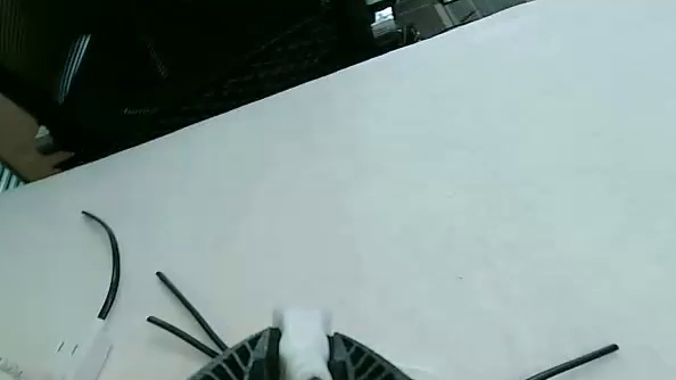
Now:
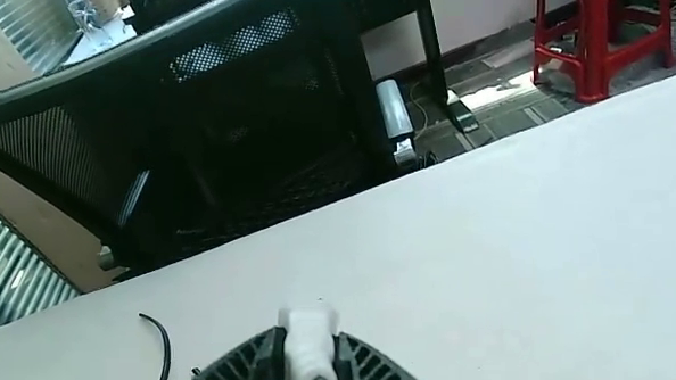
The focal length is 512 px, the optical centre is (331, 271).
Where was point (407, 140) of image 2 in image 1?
[388, 9]
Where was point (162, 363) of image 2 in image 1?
[110, 268]
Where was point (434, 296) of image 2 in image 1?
[420, 199]
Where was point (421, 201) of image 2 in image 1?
[408, 85]
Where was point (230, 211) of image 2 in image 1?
[185, 88]
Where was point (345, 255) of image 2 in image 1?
[319, 148]
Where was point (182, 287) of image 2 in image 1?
[131, 180]
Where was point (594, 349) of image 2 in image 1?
[597, 264]
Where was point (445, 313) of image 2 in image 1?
[433, 219]
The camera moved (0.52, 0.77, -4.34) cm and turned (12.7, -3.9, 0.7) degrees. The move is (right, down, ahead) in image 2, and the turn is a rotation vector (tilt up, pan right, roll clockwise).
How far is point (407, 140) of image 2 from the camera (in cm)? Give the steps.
In image 1: (388, 9)
Lens distortion: small
Corrected for the turn = (388, 9) rotated by (-12.7, 3.9, -0.7) degrees = (415, 137)
Shift in x = 415 - 407 = 8 px, too small to triangulate
Depth by eye ≈ 71.8 cm
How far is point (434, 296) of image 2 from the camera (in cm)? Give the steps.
In image 1: (420, 199)
Lens distortion: small
Corrected for the turn = (420, 199) rotated by (-12.7, 3.9, -0.7) degrees = (456, 312)
Shift in x = 456 - 434 = 22 px
Pixels from centre = 456 - 331 = 125 px
Depth = (focal length × move right - pixels from centre × move ahead) / shift = (512 × 0.52 - 125 × (-4.34)) / 22 = (266.24 - (-542.5)) / 22 = 808.74 / 22 = 36.8 cm
